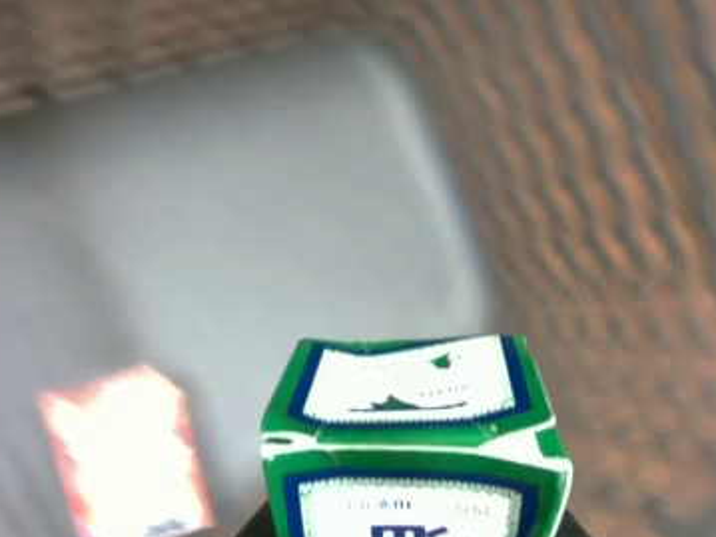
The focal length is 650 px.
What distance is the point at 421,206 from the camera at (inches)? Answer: 16.6in
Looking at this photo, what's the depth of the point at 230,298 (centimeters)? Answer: 37.5cm
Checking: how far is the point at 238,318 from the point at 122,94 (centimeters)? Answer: 13.5cm
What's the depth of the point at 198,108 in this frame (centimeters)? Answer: 37.4cm
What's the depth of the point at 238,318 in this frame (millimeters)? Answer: 375mm
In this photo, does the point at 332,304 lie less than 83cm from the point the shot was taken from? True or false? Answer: true
